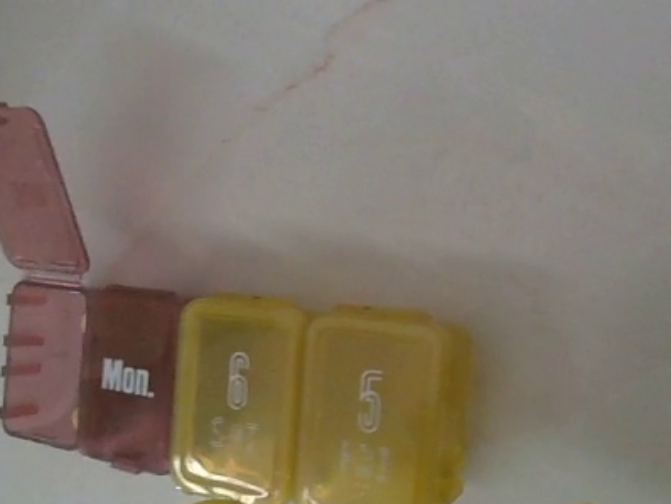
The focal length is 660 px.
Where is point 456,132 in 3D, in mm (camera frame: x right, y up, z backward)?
(26, 25, -140)

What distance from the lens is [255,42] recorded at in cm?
16.6

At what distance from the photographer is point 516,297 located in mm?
131

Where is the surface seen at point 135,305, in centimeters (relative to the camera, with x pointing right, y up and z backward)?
(-4.3, -1.2, -14.8)

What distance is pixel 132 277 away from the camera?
0.590 feet

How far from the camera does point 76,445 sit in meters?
0.16

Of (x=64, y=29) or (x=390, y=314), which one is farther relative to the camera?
(x=64, y=29)

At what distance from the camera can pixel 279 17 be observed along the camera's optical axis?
164 millimetres

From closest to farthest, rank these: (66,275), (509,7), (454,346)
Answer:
(454,346)
(509,7)
(66,275)

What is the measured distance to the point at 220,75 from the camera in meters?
0.17

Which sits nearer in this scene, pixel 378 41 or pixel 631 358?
pixel 631 358

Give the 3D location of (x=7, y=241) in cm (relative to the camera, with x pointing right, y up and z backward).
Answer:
(-7.8, 0.2, -16.5)

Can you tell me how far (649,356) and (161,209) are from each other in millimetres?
123

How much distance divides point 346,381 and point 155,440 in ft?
0.16

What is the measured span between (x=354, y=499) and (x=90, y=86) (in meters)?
0.14

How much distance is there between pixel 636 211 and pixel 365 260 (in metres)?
0.06

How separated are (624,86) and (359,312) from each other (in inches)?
2.61

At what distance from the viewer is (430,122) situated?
0.14 metres

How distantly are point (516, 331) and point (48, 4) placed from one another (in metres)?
0.16

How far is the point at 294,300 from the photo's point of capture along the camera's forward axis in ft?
0.51

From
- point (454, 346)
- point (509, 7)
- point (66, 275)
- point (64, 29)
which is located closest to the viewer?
point (454, 346)

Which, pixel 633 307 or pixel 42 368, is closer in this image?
pixel 633 307

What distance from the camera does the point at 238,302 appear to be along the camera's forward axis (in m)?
0.13
